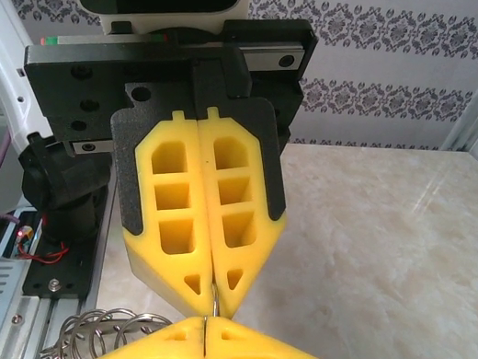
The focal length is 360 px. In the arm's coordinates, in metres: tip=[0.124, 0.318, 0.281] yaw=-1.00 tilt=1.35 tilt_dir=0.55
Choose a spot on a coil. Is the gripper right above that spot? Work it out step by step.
Coil: pixel (95, 334)
Spot straight below the gripper: below the image
Offset right in the image ≈ -0.084 m
Offset up in the image ≈ 0.148 m
Image right, in the arm's axes = (cos(yaw), sin(yaw)) = (cos(-1.00), sin(-1.00)) = (0.540, -0.841)
Image up, in the arm's axes = (-sin(yaw), cos(yaw)) = (0.841, 0.540)
Move = offset right × image right + offset up × image up = -0.084 × (0.540, -0.841) + 0.148 × (0.841, 0.540) = (0.079, 0.151) m
Goal = tip + move = (0.124, 0.318) + (0.079, 0.151) = (0.203, 0.469) m
Length of the move = √(0.079² + 0.151²) = 0.170 m
Lined up (within 0.02 m)? 0.170 ≥ 0.02, so no
